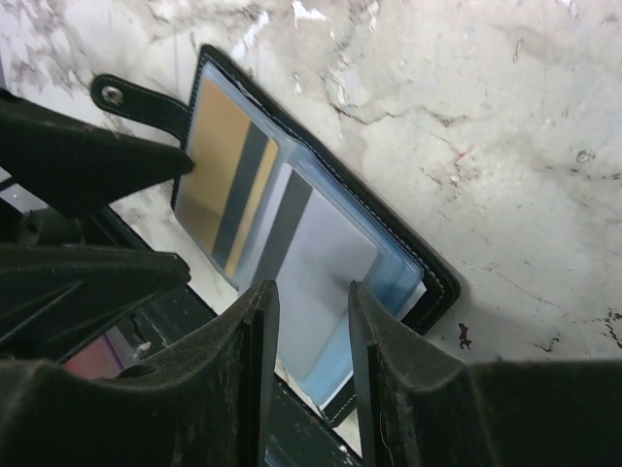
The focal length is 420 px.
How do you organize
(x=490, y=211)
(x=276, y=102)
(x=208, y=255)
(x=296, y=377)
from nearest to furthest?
(x=490, y=211)
(x=276, y=102)
(x=296, y=377)
(x=208, y=255)

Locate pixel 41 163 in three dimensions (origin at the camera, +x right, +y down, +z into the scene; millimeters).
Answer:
(-123, -32, 196)

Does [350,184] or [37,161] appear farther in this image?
[37,161]

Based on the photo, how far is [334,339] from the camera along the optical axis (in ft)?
0.571

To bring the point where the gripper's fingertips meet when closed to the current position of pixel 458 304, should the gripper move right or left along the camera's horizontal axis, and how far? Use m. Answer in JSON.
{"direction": "right", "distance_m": 0.048}

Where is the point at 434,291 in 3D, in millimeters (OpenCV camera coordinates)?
(40, 19, 134)

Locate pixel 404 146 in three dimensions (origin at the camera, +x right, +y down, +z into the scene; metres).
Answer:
(0.031, -0.029, 0.139)

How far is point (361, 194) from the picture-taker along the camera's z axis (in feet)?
0.502

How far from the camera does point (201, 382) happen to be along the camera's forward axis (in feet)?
0.213

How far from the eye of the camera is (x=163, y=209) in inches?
11.11

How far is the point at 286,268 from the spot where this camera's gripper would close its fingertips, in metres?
0.039

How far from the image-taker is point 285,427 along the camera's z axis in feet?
0.789

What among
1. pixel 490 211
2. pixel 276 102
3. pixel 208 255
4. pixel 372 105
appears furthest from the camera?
pixel 208 255

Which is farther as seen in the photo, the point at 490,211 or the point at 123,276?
the point at 123,276

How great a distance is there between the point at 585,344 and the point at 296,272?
0.108 m

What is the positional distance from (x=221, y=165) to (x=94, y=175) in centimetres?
6.1

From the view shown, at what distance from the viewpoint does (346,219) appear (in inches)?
6.04

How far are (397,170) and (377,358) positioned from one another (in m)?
0.079

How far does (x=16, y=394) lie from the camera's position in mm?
33

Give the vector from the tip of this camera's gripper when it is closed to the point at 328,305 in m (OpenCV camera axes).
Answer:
(0.006, 0.009, 0.023)

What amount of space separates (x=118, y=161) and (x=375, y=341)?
16.4 centimetres

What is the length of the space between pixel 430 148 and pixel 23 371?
0.398 ft

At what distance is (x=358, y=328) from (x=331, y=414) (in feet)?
0.332

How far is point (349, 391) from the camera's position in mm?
178

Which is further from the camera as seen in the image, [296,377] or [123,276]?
[296,377]

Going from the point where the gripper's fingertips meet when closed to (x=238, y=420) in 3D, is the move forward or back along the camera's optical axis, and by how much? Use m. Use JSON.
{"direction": "back", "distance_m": 0.063}

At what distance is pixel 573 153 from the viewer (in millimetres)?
103
